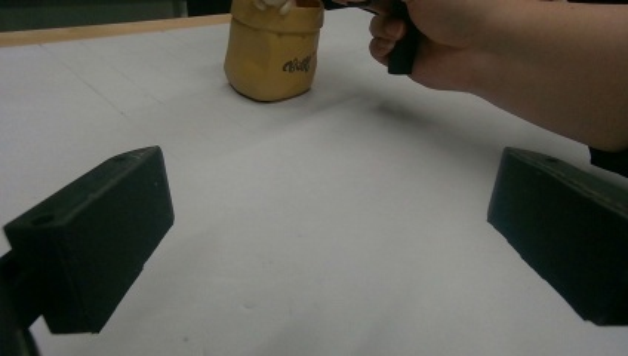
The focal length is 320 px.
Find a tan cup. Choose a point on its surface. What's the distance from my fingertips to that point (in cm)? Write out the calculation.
Where the fingertips would meet: at (328, 164), depth ≈ 10.8 cm
Tan cup: at (273, 39), depth ≈ 25.1 cm
Ahead = object depth - fingertip depth = 25.1 - 10.8 = 14.3 cm
Right of the fingertips ≈ -3.7 cm
Down from the fingertips ≈ -10.4 cm
Distance = √(ahead² + right² + down²) = √(14.3² + (-3.7)² + (-10.4)²) = 18.1 cm
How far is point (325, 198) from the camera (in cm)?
20.3
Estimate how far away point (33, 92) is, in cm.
24.0
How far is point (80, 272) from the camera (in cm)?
5.6
